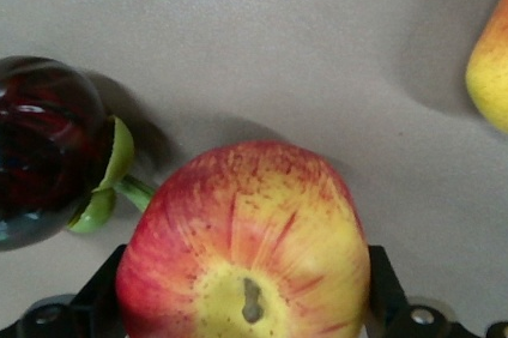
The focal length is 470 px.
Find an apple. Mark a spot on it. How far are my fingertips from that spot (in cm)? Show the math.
Where the fingertips would meet: pixel (250, 279), depth ≈ 16.4 cm
Apple: pixel (242, 278), depth ≈ 11.1 cm
Ahead = object depth - fingertip depth = 11.1 - 16.4 = -5.3 cm
Right of the fingertips ≈ 0.2 cm
Down from the fingertips ≈ -2.0 cm
Total distance = √(ahead² + right² + down²) = √((-5.3)² + 0.2² + (-2.0)²) = 5.7 cm
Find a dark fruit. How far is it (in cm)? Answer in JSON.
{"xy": [7, 149], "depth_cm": 12.5}
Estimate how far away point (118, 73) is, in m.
0.175
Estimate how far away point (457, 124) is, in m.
0.171
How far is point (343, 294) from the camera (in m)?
0.112
